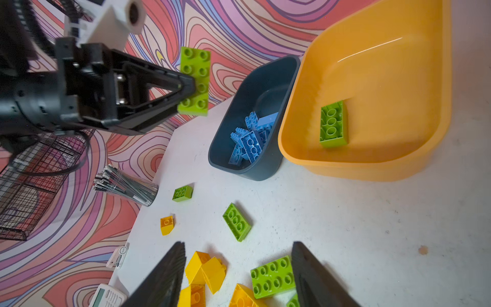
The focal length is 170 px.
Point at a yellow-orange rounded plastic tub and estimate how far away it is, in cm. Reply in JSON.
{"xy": [377, 62], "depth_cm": 27.1}
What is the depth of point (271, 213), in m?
0.284
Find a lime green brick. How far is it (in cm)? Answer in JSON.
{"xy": [273, 279], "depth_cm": 21.5}
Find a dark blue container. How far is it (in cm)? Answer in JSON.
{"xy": [265, 88], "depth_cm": 43.7}
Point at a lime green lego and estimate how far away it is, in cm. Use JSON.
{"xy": [333, 112], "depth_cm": 26.7}
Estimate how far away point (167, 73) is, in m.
0.170
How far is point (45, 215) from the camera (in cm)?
55.8
